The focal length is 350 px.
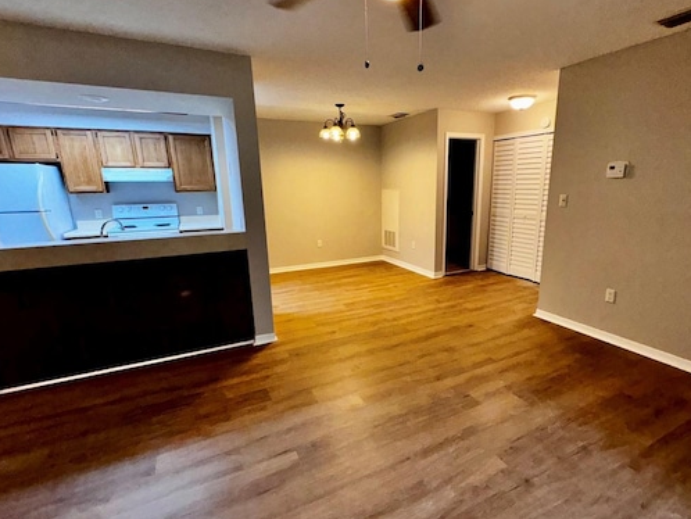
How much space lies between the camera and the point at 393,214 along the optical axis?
20.6ft

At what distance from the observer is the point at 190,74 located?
2.86m

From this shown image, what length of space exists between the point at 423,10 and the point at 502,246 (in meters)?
4.17

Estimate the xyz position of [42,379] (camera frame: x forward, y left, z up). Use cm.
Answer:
(286, 228, -92)

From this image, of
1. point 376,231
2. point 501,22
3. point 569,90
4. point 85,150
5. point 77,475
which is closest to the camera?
point 77,475

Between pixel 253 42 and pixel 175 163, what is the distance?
3070 mm

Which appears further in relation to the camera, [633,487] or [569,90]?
[569,90]

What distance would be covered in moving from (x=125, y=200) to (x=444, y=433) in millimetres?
5197

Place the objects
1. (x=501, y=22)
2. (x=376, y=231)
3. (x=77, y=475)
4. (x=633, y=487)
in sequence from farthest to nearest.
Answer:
(x=376, y=231), (x=501, y=22), (x=77, y=475), (x=633, y=487)

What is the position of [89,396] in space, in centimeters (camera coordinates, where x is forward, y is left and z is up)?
(268, 183, -100)

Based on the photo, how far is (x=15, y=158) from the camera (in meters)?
4.54

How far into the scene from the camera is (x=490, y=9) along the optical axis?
2.11m

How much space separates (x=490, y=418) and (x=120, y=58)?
3512mm

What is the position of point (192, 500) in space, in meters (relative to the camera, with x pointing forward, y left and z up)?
(1.72, 0.72, -1.16)

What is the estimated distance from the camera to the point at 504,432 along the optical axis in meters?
2.00

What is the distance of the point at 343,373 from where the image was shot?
2783 millimetres

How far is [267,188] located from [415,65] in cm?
332

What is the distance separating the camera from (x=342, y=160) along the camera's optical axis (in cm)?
625

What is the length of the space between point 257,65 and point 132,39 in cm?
92

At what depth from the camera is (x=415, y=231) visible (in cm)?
573

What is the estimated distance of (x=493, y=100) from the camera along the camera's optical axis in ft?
14.5

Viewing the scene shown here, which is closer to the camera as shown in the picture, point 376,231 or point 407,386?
point 407,386
